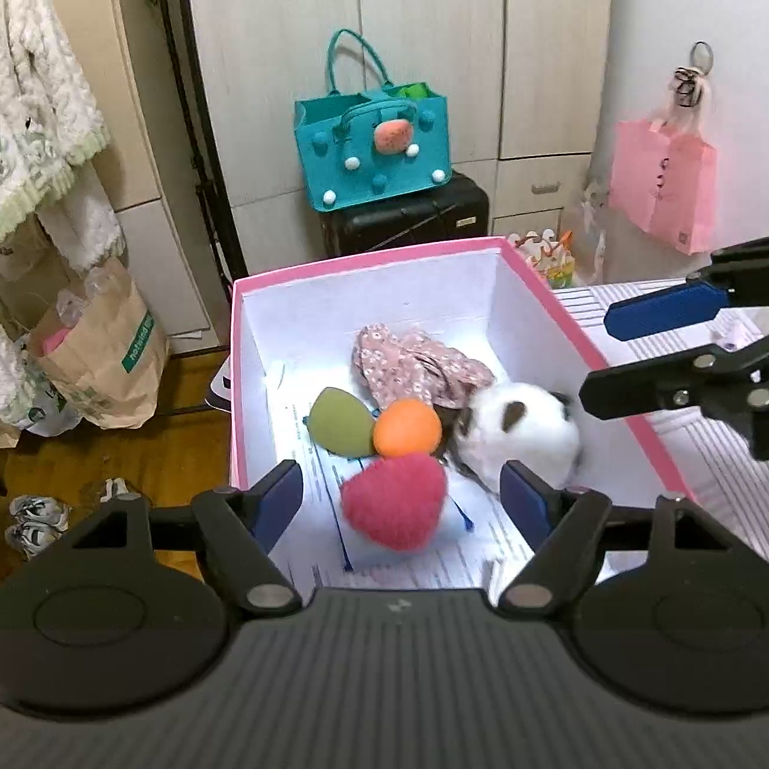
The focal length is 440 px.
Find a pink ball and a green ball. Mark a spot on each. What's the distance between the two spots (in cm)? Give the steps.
Pink ball: pixel (393, 503), depth ≈ 22.9 cm
Green ball: pixel (340, 423), depth ≈ 27.2 cm
Offset in the image plane ≈ 5.0 cm
Depth offset = 27.2 - 22.9 = 4.3 cm
Distance = √(offset in the image plane² + depth offset²) = √(5.0² + 4.3²) = 6.6 cm
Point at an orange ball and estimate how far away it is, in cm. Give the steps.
Pixel: (409, 425)
Edge pixels: (373, 430), (441, 424)
Apparent size = √((441 - 373)² + (430 - 424)²) = 68 px
True size ≈ 4.1 cm
Depth = focal length × true size / apparent size = 440 × 4.1 / 68 = 26.5 cm
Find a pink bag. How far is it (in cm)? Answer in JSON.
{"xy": [662, 169], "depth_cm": 80.3}
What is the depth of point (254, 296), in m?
0.291
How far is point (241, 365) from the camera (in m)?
0.248
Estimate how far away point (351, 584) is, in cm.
24.2
